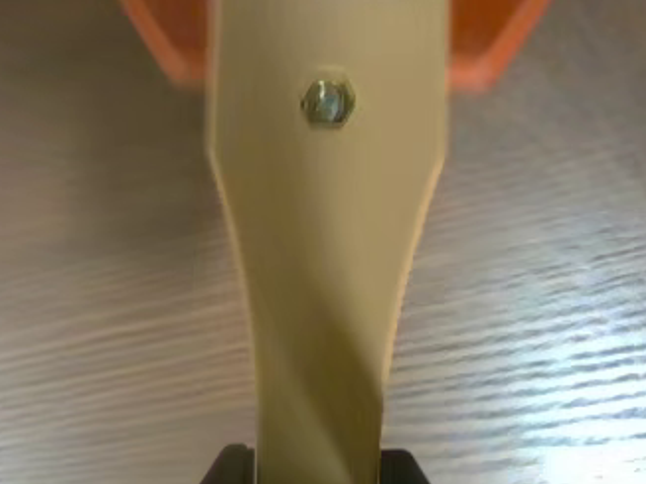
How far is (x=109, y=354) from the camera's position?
0.165 meters

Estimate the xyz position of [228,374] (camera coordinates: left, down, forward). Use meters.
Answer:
(0.025, 0.034, 0.166)

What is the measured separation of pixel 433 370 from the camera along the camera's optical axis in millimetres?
164

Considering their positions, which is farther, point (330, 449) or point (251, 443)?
point (251, 443)

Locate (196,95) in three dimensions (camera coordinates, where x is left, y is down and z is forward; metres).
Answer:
(0.028, -0.032, 0.141)

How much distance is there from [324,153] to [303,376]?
26 millimetres

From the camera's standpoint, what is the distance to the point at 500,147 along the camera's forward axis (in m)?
0.143

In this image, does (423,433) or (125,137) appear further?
(423,433)

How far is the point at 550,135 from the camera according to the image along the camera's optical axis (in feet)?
0.465

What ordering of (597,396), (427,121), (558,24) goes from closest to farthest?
(427,121), (558,24), (597,396)

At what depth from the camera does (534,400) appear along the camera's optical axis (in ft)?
0.544

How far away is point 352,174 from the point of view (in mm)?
74

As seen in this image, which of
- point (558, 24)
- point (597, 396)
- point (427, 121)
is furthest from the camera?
point (597, 396)

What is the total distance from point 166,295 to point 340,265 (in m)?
0.093

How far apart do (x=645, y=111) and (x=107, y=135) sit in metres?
0.119

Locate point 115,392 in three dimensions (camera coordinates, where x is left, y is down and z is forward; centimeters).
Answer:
(5.5, 4.0, 16.9)

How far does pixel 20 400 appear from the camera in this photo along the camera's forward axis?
0.562ft

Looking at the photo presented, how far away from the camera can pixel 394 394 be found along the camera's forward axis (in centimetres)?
16.6

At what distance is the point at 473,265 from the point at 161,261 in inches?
2.95

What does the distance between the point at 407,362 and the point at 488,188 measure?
0.049 m

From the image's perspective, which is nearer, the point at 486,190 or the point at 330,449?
the point at 330,449

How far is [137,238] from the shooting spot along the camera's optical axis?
0.153 metres

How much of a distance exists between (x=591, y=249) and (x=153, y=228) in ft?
0.340
